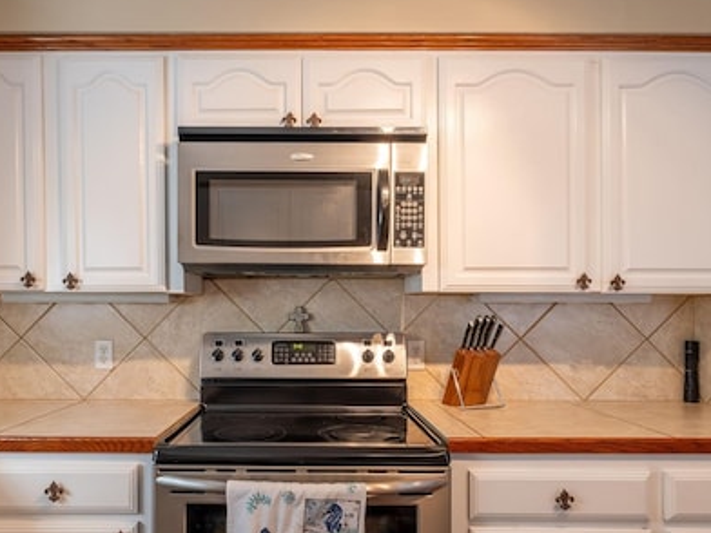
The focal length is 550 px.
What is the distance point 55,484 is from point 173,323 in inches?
30.6

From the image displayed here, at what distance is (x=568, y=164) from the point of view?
1.94m

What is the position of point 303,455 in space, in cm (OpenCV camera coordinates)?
(-14, 49, 138)

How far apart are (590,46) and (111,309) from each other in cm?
189

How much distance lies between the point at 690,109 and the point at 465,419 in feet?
4.07

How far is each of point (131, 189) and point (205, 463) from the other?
0.92m

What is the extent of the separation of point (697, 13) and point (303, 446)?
1864mm

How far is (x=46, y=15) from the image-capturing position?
5.59 feet

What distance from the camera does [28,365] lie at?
74.7 inches

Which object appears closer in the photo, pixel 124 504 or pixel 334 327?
pixel 124 504

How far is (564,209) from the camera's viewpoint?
194cm

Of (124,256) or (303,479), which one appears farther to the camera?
(124,256)

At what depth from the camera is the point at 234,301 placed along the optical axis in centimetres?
203

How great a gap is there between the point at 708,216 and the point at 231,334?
1614mm

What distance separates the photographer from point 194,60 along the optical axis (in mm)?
1784

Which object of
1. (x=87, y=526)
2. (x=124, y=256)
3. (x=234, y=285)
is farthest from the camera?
(x=234, y=285)

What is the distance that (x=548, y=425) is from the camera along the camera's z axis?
1.72 m

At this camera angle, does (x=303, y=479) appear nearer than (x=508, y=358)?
Yes

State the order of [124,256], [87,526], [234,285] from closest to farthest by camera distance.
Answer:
1. [87,526]
2. [124,256]
3. [234,285]

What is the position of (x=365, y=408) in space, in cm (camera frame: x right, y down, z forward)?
(3, 50, 191)

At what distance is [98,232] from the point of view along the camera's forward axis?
170 centimetres

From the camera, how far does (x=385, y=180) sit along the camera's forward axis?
69.0 inches

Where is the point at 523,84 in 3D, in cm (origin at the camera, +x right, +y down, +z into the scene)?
(52, -59, 194)
